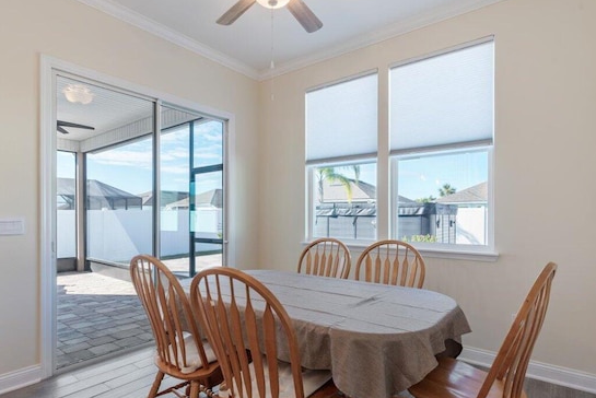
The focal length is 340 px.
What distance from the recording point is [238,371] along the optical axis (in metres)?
1.29

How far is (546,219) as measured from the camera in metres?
2.50

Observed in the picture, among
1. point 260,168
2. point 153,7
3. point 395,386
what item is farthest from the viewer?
point 260,168

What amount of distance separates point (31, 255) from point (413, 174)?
10.2ft

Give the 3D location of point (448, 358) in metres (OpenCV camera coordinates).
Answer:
(0.78, 0.83, 1.77)

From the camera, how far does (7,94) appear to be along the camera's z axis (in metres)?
2.30

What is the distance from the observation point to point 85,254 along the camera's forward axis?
9.17 feet

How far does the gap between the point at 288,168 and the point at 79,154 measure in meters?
2.07

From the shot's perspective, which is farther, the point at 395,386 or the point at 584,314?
the point at 584,314

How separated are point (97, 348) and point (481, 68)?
393cm

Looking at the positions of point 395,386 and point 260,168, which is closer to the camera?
point 395,386

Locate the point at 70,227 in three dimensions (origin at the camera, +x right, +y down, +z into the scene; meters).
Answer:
(-1.81, 0.23, 2.68)

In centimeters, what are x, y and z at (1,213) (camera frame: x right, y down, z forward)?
(-200, 10, 225)

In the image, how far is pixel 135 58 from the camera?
3.05 m

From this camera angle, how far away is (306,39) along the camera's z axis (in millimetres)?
3470

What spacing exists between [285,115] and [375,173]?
4.39 ft

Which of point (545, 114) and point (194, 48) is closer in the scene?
point (545, 114)

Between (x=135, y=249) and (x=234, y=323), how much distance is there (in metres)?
2.28

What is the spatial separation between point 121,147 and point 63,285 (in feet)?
4.14

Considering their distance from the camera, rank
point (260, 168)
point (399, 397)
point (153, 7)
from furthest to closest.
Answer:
point (260, 168) > point (153, 7) > point (399, 397)

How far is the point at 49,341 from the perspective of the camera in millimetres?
2420

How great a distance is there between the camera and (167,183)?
3363 millimetres

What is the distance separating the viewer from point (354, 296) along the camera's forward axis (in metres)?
1.91
